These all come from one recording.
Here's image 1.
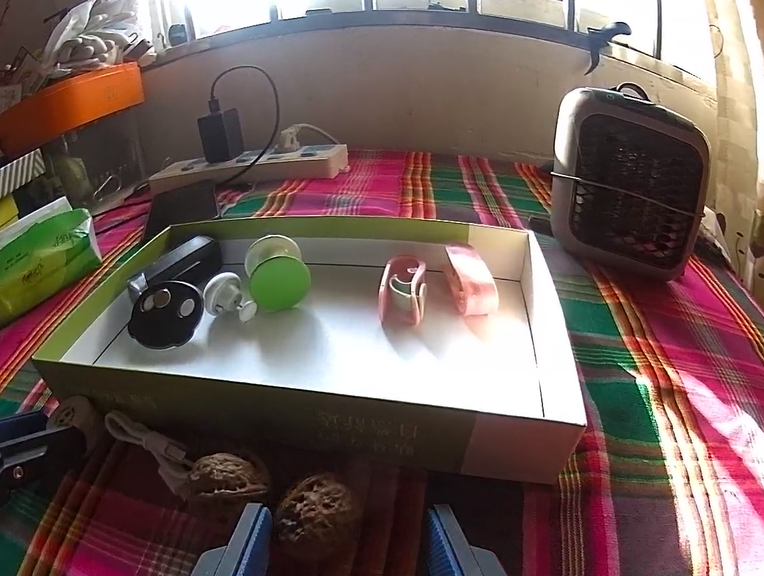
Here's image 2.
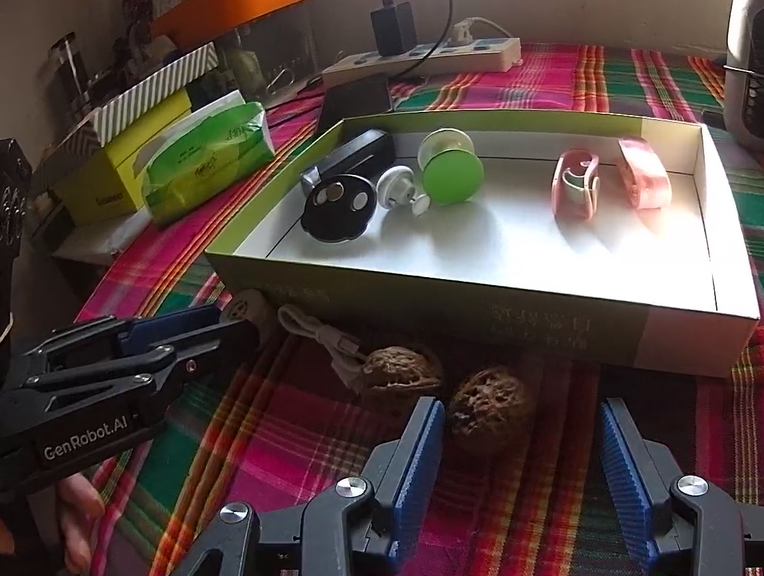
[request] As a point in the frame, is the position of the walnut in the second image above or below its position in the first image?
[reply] Above
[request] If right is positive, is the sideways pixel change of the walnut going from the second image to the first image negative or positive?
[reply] Negative
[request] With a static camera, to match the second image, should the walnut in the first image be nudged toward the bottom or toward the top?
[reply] Toward the top
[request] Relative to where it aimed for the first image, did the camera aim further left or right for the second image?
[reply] Left
